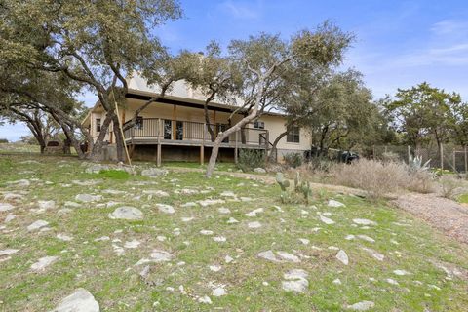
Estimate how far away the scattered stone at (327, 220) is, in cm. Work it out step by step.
Edge pixels: (319, 216), (334, 222)
Actual size ≈ 28.8 cm
Size in the image = sqrt((334 - 319)^2 + (222 - 216)^2) = 16 px
Focal length ≈ 320 px
Depth = focal length * actual size / size in the image = 320 * 28.8 / 16 = 576.0 cm
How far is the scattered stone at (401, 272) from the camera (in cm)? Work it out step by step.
Edge pixels: (392, 272), (411, 273)
Actual size ≈ 22.3 cm
Size in the image = sqrt((411 - 392)^2 + (273 - 272)^2) = 19 px
Depth = focal length * actual size / size in the image = 320 * 22.3 / 19 = 375.6 cm
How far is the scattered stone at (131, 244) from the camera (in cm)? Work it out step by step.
Edge pixels: (124, 246), (140, 242)
Actual size ≈ 22.1 cm
Size in the image = sqrt((140 - 124)^2 + (246 - 242)^2) = 16 px
Depth = focal length * actual size / size in the image = 320 * 22.1 / 16 = 442.0 cm
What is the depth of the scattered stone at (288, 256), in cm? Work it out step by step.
Edge pixels: (276, 253), (300, 260)
Actual size ≈ 32.1 cm
Size in the image = sqrt((300 - 276)^2 + (260 - 253)^2) = 25 px
Depth = focal length * actual size / size in the image = 320 * 32.1 / 25 = 410.9 cm
